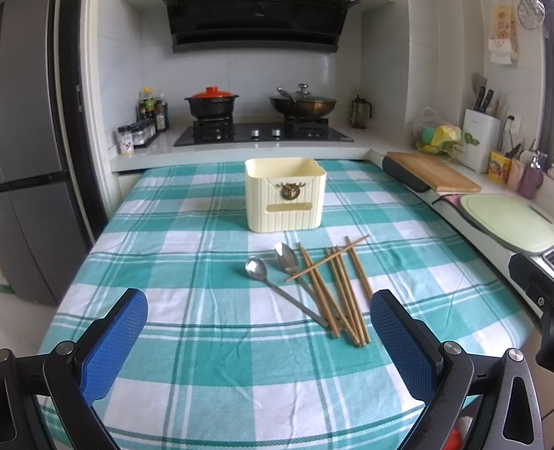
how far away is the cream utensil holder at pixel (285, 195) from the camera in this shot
52.3 centimeters from the camera.
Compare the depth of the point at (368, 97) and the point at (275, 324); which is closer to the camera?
The point at (275, 324) is closer.
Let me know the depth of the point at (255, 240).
I'd estimate 53.9 centimeters.
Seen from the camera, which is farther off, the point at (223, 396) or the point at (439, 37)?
Probably the point at (439, 37).
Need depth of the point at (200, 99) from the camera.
101.0 centimeters from the camera.
